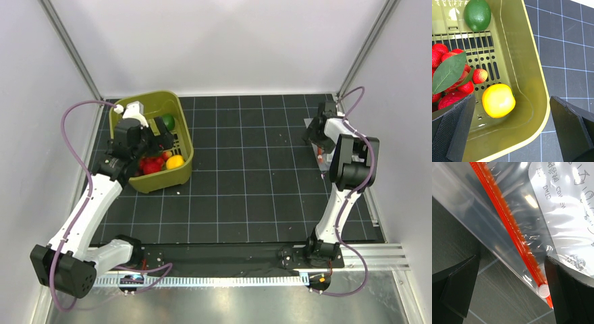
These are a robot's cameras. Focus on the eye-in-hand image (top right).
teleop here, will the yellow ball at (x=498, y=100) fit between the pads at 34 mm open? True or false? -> false
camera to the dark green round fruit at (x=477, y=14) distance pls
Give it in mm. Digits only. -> 309
